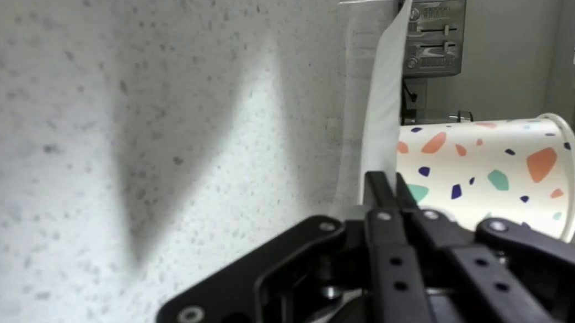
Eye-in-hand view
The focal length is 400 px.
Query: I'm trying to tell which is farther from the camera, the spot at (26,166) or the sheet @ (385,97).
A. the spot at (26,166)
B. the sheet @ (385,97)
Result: B
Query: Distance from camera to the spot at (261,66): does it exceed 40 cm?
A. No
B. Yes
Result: A
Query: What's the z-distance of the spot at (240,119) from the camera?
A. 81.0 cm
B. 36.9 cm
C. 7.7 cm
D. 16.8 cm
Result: D
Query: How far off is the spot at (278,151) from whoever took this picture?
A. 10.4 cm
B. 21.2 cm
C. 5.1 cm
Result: B
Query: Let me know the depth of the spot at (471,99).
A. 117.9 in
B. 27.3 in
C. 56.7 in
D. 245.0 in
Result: C
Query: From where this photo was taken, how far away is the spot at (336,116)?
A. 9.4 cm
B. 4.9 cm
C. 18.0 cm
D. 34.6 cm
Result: D
